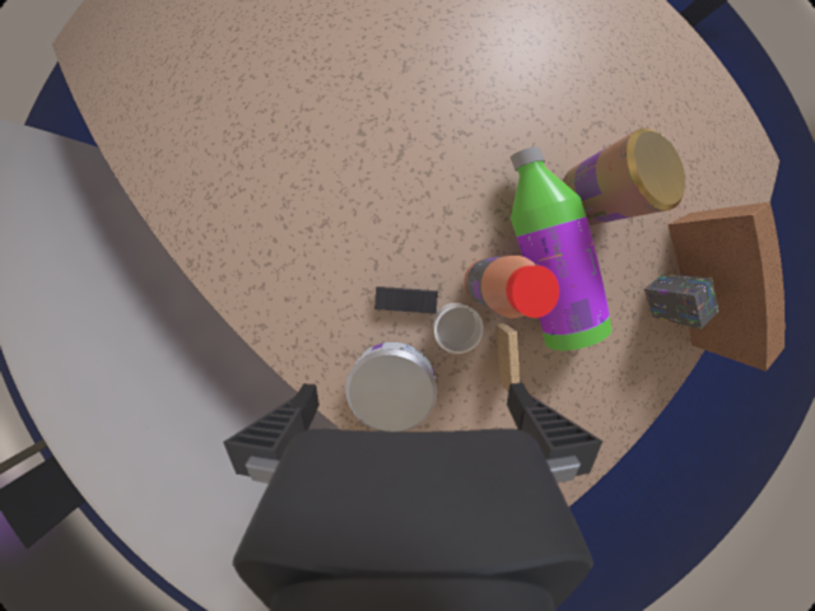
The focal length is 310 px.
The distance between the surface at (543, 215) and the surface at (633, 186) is 8 centimetres.
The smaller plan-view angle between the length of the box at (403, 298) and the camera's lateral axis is 4°.
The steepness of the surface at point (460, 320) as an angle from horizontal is 0°.
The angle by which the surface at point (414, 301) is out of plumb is 90°.
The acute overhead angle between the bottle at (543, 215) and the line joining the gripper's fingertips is 72°.
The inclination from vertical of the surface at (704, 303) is 90°.
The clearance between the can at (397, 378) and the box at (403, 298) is 3 centimetres.
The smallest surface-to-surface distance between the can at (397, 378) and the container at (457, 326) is 2 centimetres.
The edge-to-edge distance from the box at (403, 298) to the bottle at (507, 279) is 3 centimetres.
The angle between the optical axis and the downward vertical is 7°.
